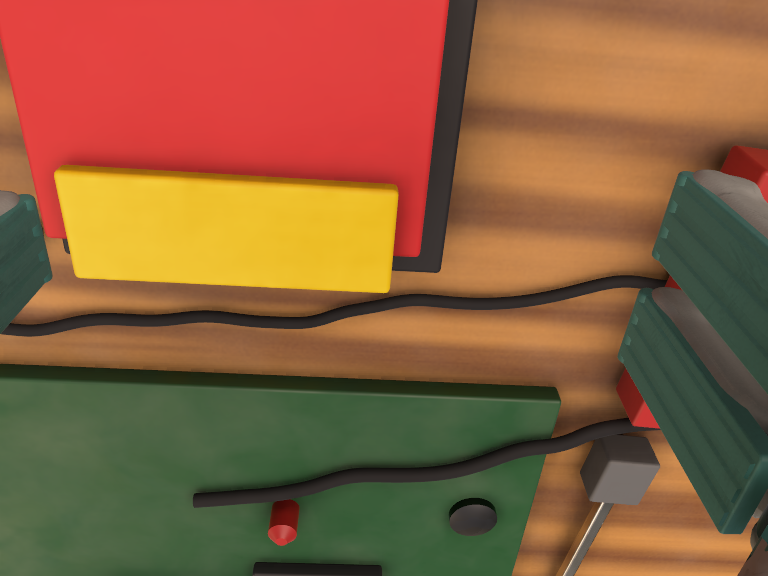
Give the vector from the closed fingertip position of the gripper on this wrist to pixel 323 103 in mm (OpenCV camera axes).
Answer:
(-12, -50, 69)

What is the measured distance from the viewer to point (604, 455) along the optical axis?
0.353 meters

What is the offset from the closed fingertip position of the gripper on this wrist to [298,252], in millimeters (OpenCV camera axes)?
(-23, -5, 89)

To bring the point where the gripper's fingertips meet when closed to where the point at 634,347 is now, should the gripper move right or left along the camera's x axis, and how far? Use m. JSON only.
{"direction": "right", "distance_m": 0.059}

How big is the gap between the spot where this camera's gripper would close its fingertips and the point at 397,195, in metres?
0.084

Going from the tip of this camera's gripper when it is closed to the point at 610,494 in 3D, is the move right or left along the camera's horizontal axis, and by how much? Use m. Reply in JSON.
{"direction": "right", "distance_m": 0.134}

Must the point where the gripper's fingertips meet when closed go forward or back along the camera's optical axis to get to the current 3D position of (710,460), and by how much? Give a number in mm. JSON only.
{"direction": "back", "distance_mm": 24}

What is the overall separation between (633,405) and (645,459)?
0.048 metres

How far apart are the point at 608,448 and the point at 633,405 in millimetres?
43

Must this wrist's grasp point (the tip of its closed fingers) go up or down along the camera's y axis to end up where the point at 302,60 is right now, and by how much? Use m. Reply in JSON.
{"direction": "up", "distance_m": 0.061}

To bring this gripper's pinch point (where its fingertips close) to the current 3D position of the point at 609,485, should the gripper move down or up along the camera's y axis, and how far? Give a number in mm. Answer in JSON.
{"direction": "down", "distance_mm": 117}

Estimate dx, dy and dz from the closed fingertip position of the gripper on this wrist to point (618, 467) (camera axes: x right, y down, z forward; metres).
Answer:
(0.133, 0.104, 0.219)

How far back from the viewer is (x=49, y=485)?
36.2cm

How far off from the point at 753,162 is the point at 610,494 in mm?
198

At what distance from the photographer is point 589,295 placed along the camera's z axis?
12.50 inches

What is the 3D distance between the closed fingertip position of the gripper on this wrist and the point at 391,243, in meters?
0.089

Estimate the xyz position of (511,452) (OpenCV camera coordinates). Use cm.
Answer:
(6.8, 8.8, 34.6)

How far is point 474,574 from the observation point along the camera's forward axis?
41.4 cm

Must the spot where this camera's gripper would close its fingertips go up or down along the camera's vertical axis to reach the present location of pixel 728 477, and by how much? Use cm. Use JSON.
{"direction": "down", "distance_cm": 3.7}

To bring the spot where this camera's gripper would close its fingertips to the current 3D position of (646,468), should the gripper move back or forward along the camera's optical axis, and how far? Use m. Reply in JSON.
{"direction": "forward", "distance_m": 0.220}
